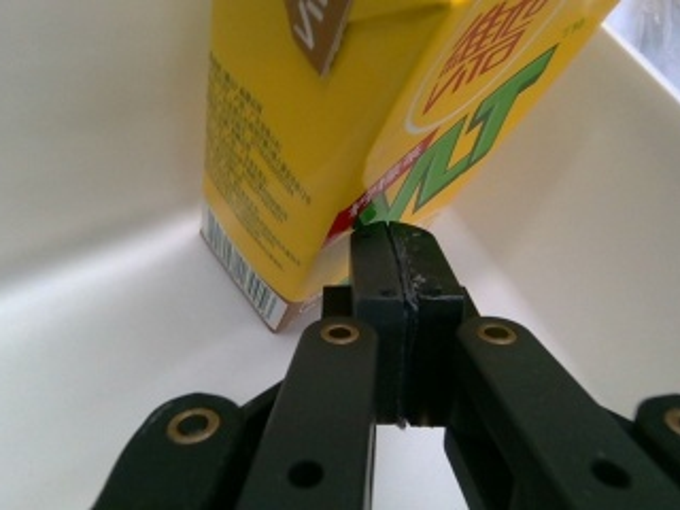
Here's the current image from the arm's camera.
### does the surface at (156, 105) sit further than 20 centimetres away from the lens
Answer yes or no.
No.

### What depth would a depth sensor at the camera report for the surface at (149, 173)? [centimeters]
~13.0 centimetres.

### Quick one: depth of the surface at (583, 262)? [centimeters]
~14.2 centimetres.

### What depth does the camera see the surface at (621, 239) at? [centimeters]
~13.0 centimetres.

